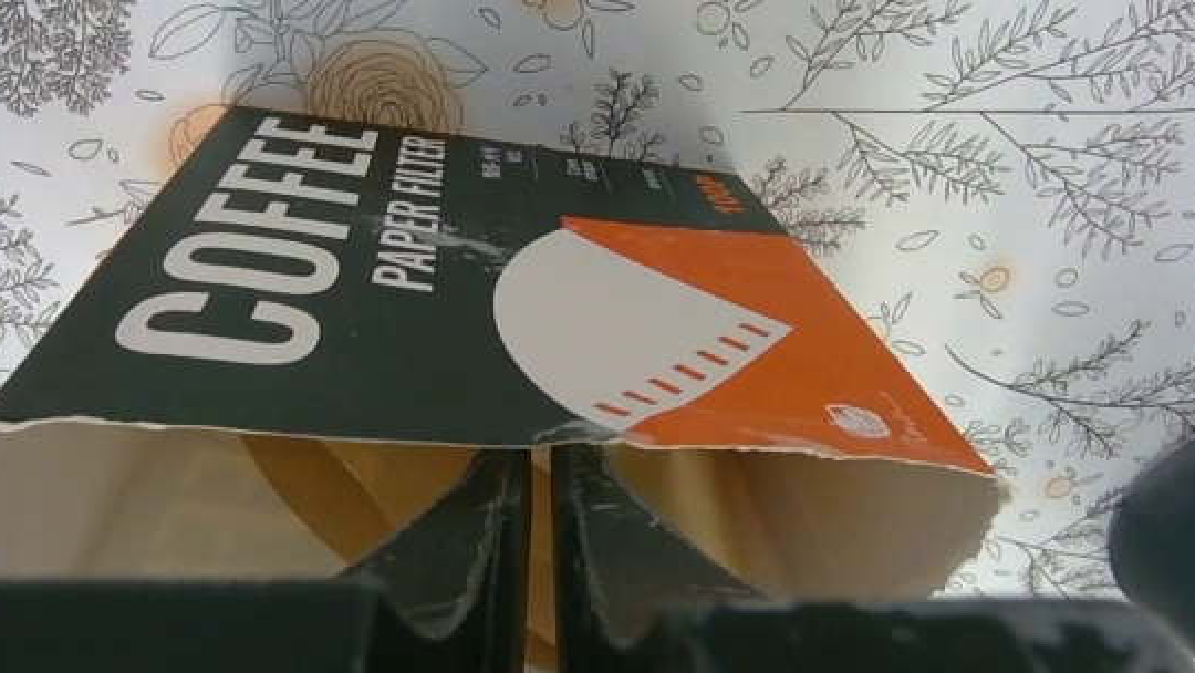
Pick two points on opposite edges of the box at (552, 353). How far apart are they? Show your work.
Actual span: about 13.1 cm
Edges: (43, 340), (894, 362)
Span in pixels = sqrt((894 - 43)^2 + (362 - 340)^2) = 851 px
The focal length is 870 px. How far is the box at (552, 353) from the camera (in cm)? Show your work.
Distance from the camera = focal length * actual span / span in pixels = 870 * 13.1 / 851 = 13.4 cm
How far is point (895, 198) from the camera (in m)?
0.24
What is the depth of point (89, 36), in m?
0.20
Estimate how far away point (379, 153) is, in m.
0.20
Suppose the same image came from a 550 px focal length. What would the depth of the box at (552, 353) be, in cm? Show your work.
Distance from the camera = focal length * actual span / span in pixels = 550 * 13.1 / 851 = 8.5 cm
